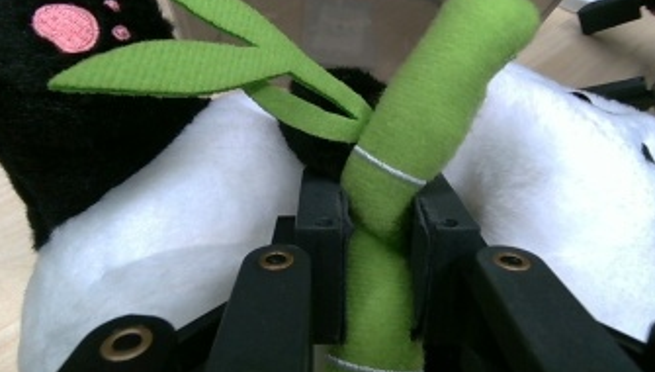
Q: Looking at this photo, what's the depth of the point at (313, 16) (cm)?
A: 21
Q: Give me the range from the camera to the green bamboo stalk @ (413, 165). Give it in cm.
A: 9
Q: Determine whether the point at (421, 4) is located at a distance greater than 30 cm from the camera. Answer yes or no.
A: No.
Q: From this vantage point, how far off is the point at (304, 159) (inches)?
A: 4
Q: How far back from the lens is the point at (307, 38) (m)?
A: 0.23
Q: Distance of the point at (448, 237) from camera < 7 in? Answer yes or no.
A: Yes.
